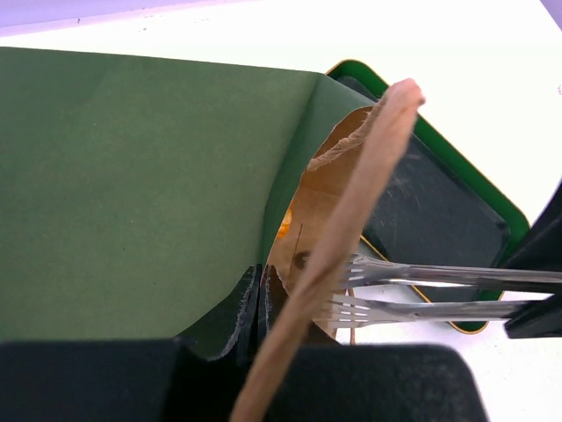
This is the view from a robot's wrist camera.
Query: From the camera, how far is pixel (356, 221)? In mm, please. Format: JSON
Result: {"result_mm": 107}
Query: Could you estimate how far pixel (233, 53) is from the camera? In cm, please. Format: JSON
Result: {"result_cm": 40.3}
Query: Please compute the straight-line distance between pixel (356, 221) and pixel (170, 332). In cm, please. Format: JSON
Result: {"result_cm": 13.5}
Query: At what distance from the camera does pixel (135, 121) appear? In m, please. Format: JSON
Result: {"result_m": 0.206}
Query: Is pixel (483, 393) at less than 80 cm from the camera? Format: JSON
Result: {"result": true}
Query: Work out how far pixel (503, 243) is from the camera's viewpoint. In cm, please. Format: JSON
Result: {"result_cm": 41.8}
